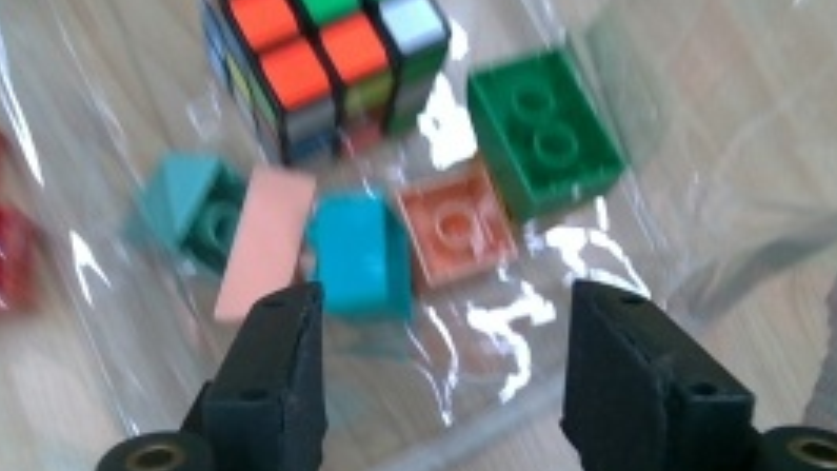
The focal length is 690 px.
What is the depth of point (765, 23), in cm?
28.2
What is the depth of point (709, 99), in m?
0.270
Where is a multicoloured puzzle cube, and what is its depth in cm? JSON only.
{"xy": [323, 20], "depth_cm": 18.6}
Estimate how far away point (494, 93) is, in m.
0.213
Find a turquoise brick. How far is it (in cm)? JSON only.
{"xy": [355, 232], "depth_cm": 20.3}
